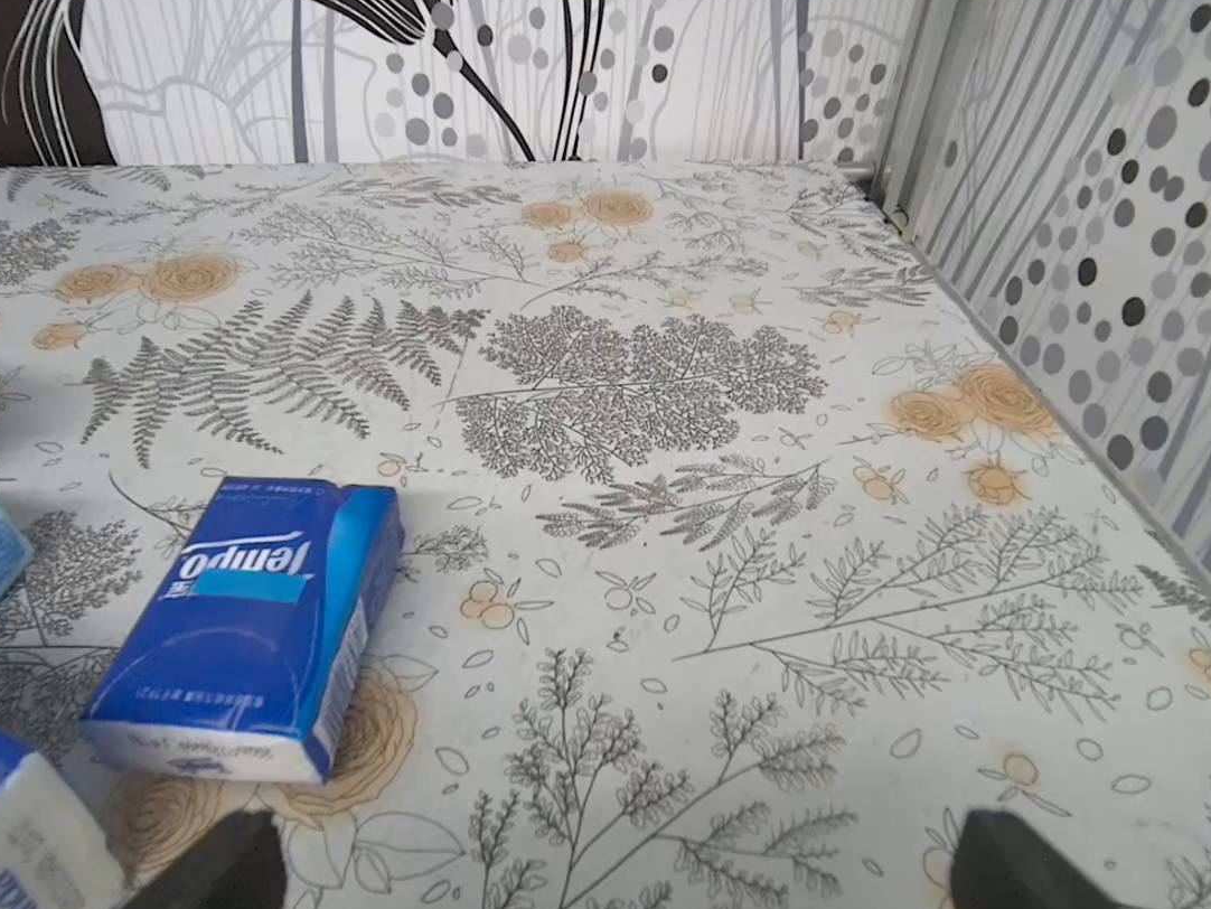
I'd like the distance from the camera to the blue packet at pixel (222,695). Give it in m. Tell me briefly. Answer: The blue packet at pixel (222,695) has a depth from the camera of 0.171 m.
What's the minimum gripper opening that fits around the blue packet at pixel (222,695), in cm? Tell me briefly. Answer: To fit around the blue packet at pixel (222,695), the fingers should spread 5.4 cm.
